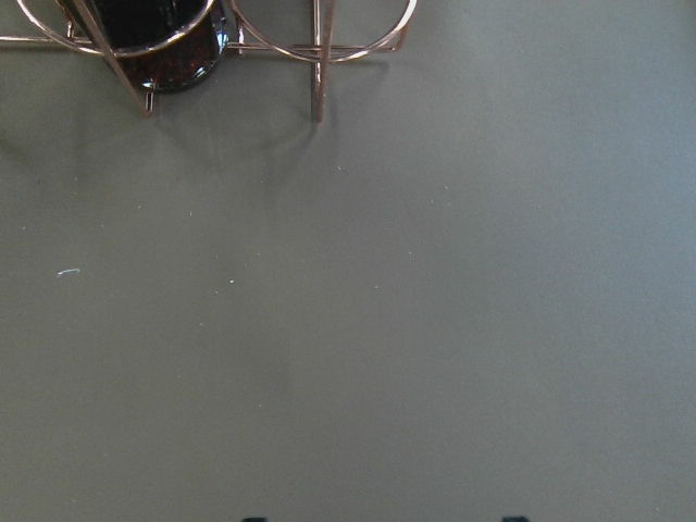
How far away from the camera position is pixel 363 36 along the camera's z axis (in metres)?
0.29

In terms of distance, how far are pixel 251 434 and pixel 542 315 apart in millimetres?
161

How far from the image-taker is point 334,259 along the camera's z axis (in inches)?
10.33

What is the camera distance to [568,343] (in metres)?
0.27

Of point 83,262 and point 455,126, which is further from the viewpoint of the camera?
point 455,126

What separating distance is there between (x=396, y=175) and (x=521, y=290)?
0.09 m

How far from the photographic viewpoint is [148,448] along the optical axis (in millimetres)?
235

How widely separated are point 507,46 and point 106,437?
0.992 ft

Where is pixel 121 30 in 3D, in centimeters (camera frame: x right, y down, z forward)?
(-9.5, -9.8, 21.1)

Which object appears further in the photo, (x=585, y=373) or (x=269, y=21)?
(x=269, y=21)

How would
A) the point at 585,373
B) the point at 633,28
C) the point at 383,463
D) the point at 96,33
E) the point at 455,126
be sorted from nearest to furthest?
the point at 96,33 → the point at 383,463 → the point at 585,373 → the point at 455,126 → the point at 633,28

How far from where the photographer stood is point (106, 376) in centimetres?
23.9

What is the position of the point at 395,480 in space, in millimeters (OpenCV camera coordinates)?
(23, 104, 244)

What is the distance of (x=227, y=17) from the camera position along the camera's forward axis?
0.927 ft

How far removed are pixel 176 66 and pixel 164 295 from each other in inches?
4.46

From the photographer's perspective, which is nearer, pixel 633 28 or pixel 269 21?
pixel 269 21

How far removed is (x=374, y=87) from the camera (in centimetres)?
28.6

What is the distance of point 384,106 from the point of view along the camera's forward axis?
0.28 m

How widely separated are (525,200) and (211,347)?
185 millimetres

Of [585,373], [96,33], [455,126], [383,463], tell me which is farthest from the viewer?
[455,126]

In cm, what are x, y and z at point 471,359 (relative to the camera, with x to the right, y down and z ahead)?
(6.3, 4.9, 26.0)

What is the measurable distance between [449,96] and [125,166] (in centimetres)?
18.1

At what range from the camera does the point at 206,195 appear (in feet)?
0.86
